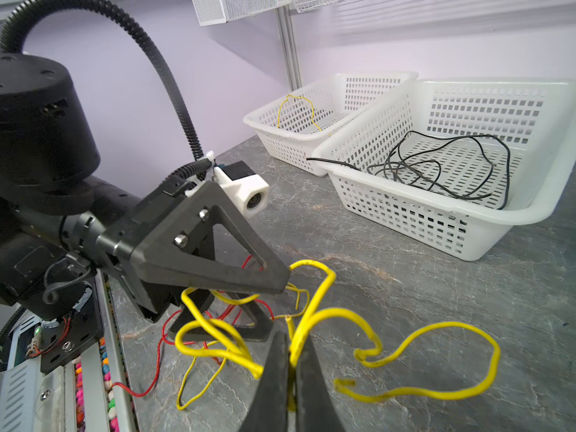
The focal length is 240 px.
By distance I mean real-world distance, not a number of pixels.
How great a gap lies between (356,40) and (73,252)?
0.736 m

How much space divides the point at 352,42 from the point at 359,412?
29.55 inches

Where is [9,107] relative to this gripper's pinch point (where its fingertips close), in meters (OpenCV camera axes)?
(-0.130, -0.095, 0.017)

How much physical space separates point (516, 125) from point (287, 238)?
0.429 m

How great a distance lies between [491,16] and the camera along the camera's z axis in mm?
428

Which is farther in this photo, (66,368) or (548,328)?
(66,368)

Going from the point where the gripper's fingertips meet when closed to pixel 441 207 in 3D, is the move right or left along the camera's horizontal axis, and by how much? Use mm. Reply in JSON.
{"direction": "right", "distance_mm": 147}

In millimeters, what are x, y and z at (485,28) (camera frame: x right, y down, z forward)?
(371, -331, 440)

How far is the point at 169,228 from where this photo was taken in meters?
0.134

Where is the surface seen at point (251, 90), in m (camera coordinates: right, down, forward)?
(-0.119, -0.388, 0.786)

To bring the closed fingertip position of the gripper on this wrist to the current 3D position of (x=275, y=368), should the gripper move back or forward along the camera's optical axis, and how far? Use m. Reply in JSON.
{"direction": "back", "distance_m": 0.024}

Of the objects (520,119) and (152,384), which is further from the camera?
(520,119)

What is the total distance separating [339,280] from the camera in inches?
12.53

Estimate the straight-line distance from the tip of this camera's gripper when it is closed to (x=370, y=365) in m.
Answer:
0.179

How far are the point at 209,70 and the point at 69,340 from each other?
65.0 centimetres

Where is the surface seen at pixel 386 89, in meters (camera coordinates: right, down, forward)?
(0.247, -0.297, 0.594)

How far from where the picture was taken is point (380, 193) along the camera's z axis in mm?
305

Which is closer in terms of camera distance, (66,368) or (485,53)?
(66,368)

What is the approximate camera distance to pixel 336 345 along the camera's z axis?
10.32 inches

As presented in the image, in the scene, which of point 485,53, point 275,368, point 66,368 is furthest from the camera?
point 485,53

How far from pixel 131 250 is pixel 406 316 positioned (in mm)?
267

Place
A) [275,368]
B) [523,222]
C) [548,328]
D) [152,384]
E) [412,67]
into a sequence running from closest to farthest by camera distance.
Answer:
1. [275,368]
2. [523,222]
3. [548,328]
4. [152,384]
5. [412,67]

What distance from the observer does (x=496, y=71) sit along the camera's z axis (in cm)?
45.9

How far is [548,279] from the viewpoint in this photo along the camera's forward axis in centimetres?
26.0

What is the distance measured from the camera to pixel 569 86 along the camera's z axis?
346 millimetres

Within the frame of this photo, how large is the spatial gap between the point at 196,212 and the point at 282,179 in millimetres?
396

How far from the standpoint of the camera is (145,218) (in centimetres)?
14.2
